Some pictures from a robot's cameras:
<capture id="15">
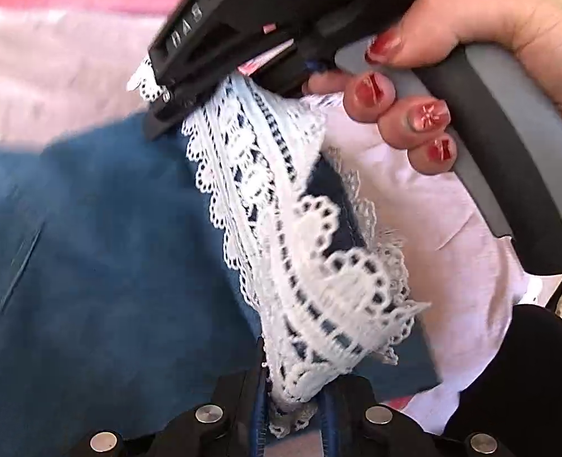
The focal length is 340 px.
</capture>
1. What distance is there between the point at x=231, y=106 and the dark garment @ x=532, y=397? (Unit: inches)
11.3 inches
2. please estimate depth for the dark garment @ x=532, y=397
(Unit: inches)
7.5 inches
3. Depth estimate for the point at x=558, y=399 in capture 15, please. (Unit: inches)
7.1 inches
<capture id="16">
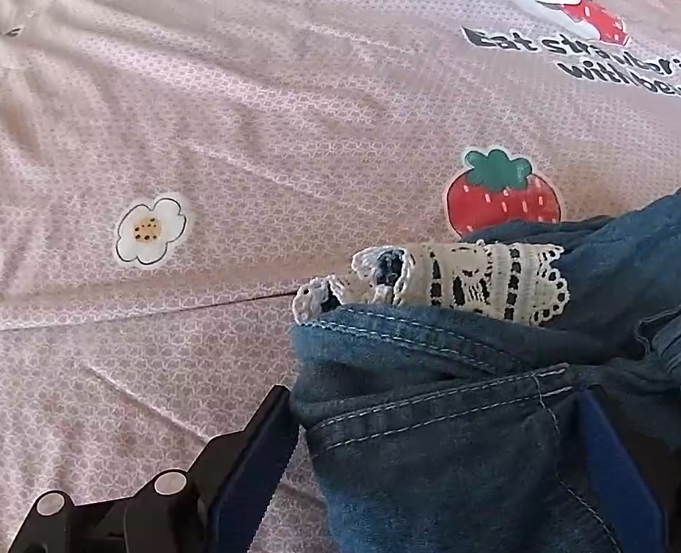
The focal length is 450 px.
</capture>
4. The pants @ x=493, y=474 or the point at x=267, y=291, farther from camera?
the point at x=267, y=291
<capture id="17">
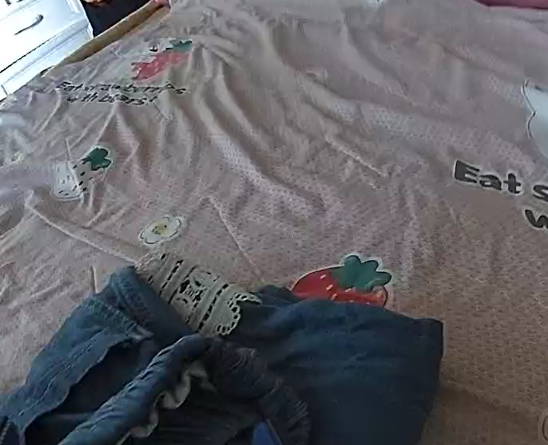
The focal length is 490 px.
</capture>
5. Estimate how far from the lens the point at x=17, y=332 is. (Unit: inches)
12.2 inches
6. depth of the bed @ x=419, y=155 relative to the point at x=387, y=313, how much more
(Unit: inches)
6.0 inches
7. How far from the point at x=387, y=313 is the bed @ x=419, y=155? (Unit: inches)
7.4 inches
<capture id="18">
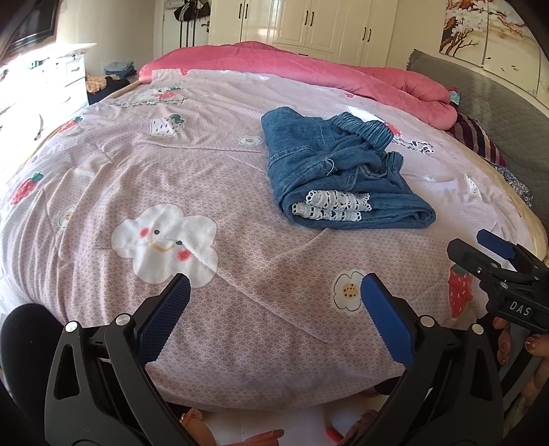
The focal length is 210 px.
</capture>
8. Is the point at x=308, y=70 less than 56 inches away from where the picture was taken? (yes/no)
yes
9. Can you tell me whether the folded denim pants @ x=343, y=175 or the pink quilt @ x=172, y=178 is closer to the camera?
the folded denim pants
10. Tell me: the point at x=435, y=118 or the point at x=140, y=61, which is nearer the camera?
the point at x=435, y=118
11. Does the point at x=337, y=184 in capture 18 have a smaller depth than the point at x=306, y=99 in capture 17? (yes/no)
yes
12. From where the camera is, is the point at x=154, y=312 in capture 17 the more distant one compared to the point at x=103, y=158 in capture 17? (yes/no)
no
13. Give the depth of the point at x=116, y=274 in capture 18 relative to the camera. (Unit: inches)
4.9 inches
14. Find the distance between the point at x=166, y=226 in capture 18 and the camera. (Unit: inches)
6.4 inches
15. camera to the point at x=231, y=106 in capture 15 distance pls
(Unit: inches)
5.7 inches
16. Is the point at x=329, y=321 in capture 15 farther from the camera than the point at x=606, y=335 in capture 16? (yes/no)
no
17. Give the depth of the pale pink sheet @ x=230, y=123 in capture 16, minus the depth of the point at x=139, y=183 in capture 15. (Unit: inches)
1.2 inches
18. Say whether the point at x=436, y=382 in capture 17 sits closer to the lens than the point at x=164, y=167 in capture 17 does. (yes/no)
yes
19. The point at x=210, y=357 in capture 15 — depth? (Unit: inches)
4.9 inches
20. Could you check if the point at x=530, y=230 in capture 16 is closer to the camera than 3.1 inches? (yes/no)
no
